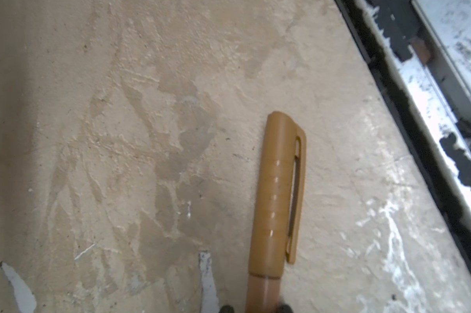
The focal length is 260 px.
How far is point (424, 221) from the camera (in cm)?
9.4
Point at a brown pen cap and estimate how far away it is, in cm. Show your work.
Pixel: (277, 198)
Edge pixels: (270, 278), (288, 116)
Span in the image = sqrt((288 - 270)^2 + (278 - 116)^2) = 163 px
Physical span ≈ 5.6 cm
Distance = focal length * physical span / span in the image = 260 * 5.6 / 163 = 8.9 cm
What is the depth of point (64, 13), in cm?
16.6
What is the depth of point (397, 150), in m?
0.10
